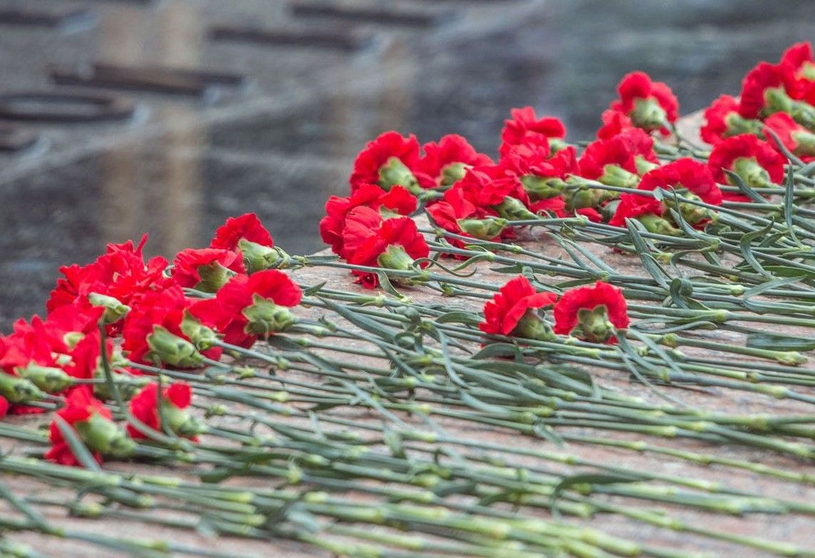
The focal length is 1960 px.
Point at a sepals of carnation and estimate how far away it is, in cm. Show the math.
Pixel: (105, 437)
Edge pixels: (75, 422), (133, 453)
Apparent size = √((133 − 75)² + (453 − 422)²) = 66 px
Real size ≈ 4.0 cm
Depth = focal length × real size / apparent size = 1960 × 4.0 / 66 = 118.8 cm
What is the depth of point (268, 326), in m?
1.351
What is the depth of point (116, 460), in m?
1.230
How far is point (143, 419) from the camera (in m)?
1.220
